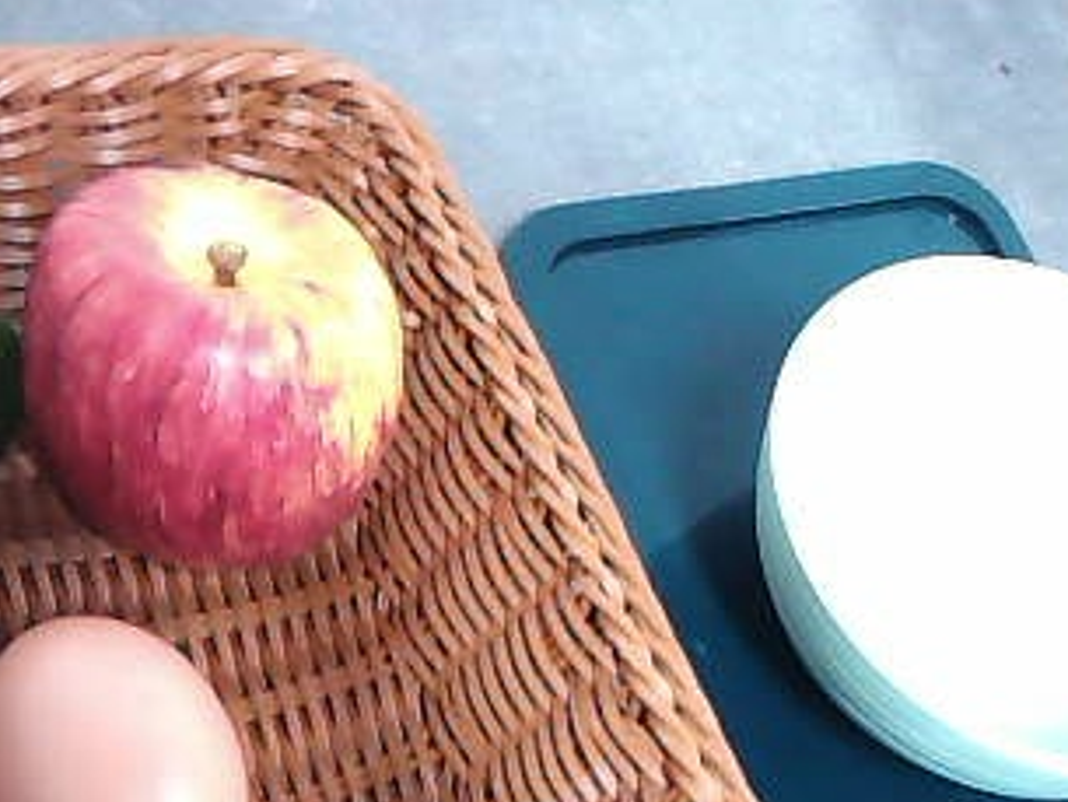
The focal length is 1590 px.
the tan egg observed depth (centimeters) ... 27.5
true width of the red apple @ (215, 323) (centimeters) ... 6.7
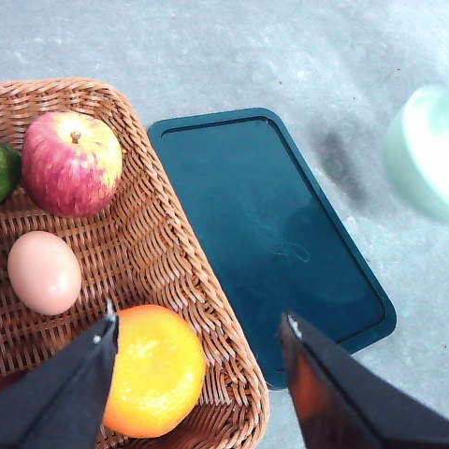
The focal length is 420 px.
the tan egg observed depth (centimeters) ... 27.5
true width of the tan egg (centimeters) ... 5.6
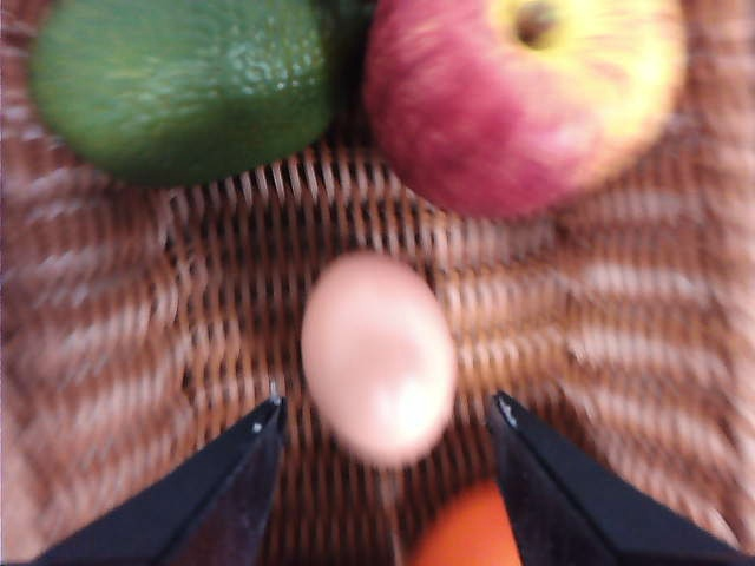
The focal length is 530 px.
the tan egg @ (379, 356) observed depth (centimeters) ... 14.2
